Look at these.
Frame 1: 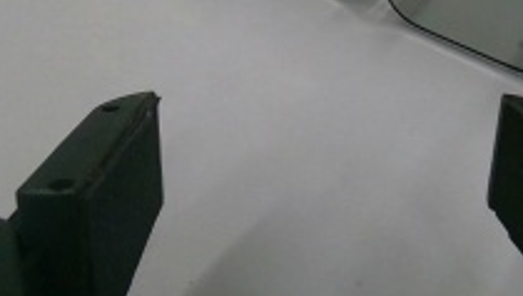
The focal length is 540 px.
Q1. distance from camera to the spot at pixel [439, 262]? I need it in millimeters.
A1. Estimated at 119 mm.

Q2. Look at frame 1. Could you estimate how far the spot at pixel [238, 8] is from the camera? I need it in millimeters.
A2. Depth: 167 mm.

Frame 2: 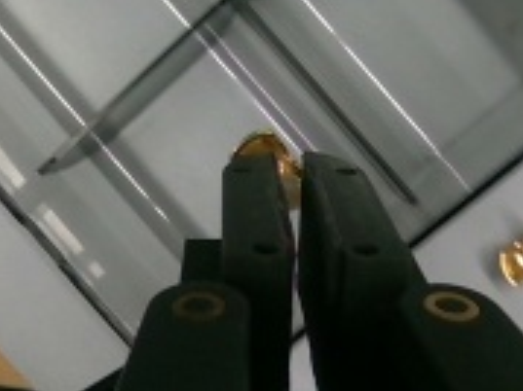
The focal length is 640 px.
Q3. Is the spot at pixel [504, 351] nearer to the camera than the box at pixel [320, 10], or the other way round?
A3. The closer one is the spot at pixel [504, 351].

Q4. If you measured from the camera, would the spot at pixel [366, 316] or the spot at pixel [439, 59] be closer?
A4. It looks like the spot at pixel [366, 316] is nearer.

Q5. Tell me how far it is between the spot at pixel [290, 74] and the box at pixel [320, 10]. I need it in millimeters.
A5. Straight line: 17 mm.

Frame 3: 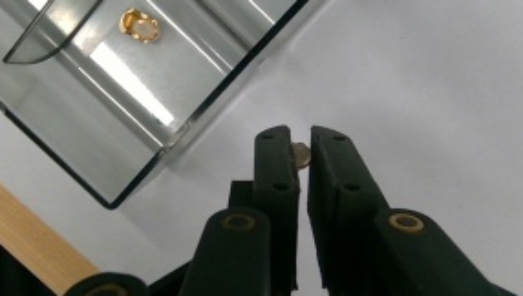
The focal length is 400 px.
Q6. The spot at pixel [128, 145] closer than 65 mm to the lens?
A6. no

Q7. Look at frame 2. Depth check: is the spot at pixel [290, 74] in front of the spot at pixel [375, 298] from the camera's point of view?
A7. no

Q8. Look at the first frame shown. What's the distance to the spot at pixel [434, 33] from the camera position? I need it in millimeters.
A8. Somewhere near 159 mm.

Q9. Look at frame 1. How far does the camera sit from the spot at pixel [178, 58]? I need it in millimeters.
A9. The depth is 154 mm.

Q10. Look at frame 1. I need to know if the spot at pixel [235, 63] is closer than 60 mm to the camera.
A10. no

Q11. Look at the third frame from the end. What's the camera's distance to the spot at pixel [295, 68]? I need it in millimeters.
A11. I'd estimate 152 mm.

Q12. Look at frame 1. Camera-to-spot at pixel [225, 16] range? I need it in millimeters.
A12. Roughly 165 mm.

